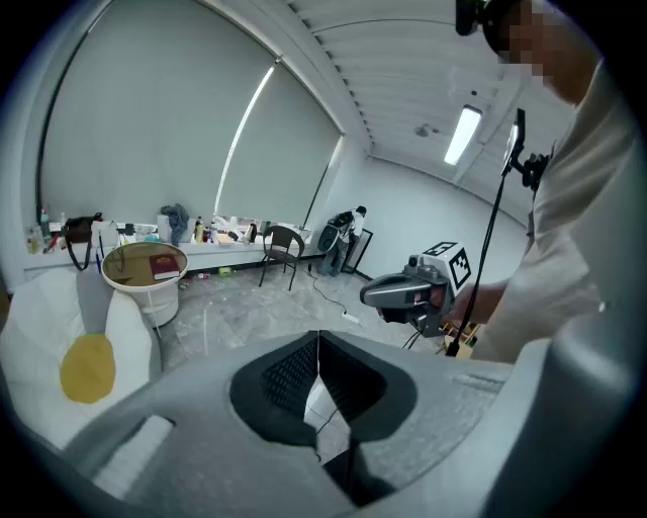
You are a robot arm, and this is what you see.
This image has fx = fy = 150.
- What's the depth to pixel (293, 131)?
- 168 centimetres
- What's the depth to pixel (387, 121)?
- 197 centimetres
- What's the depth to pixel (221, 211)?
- 150 centimetres
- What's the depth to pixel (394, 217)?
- 300 centimetres
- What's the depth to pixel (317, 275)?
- 263 centimetres
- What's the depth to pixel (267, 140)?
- 149 centimetres
